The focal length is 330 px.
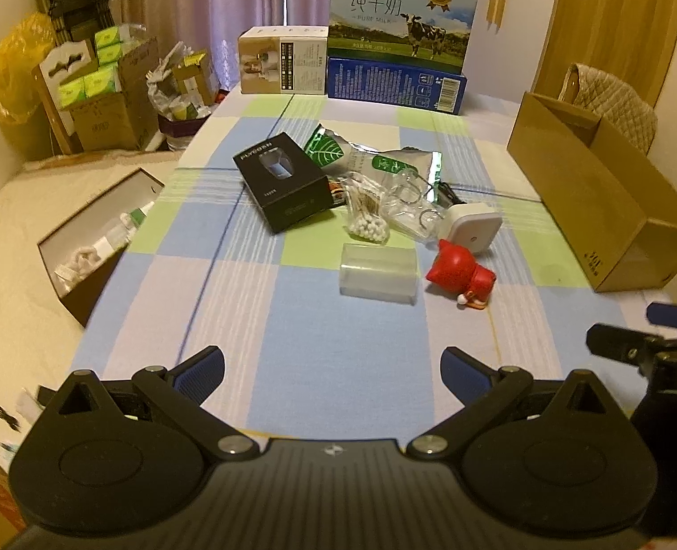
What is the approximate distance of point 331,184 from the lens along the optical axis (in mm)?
402

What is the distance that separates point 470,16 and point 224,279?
61.6 cm

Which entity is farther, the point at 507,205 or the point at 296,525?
the point at 507,205

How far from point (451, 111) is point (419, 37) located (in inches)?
6.83

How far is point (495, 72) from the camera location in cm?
90.8

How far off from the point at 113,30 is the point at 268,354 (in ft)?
4.80

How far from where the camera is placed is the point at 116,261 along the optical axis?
52.8 cm

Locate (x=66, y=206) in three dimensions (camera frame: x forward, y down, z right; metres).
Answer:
(0.776, -0.213, -0.865)

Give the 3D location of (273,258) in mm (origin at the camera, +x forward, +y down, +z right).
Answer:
(345, -18, -68)

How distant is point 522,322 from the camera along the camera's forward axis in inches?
12.11

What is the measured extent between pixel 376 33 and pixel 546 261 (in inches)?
19.47

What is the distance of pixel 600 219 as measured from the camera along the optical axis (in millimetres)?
315

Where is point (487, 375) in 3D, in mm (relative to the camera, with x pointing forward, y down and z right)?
(98, 33, 49)

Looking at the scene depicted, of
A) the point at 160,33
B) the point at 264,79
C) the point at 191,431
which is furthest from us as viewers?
the point at 160,33

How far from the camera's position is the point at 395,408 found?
25.1 centimetres

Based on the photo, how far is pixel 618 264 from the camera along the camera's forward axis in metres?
0.29

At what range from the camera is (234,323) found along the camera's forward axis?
11.46 inches

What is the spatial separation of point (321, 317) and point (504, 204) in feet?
1.06

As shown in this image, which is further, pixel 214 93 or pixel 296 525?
pixel 214 93

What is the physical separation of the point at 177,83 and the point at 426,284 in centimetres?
114.3

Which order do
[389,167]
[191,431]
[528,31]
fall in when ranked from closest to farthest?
[191,431] → [389,167] → [528,31]

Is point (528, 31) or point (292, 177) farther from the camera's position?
point (528, 31)

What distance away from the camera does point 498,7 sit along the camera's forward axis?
0.77m
